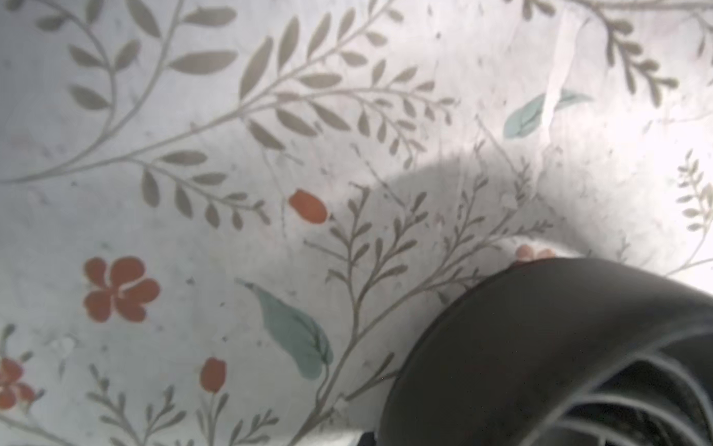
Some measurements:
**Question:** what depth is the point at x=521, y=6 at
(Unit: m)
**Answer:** Roughly 0.080 meters

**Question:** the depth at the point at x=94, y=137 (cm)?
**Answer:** Roughly 8.4 centimeters

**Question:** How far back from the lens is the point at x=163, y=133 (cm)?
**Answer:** Roughly 8.4 centimeters

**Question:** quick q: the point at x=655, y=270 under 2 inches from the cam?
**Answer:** No

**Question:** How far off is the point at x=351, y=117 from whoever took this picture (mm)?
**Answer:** Roughly 84 millimeters

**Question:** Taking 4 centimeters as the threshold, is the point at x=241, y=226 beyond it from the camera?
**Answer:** Yes

